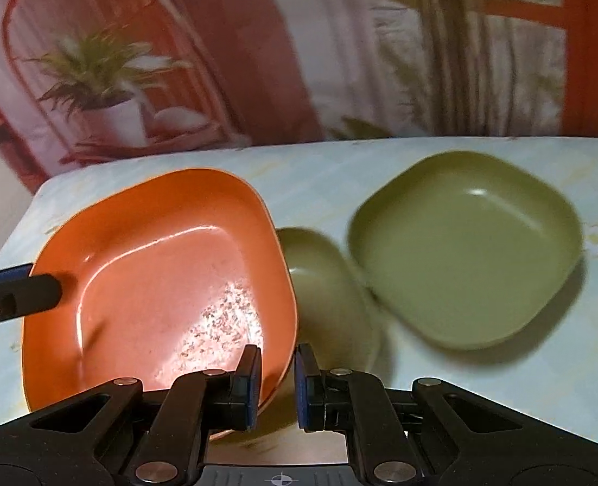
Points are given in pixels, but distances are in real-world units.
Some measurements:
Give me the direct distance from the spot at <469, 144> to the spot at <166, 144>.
442 millimetres
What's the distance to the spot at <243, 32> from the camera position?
412 millimetres
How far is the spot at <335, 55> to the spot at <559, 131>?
253 millimetres
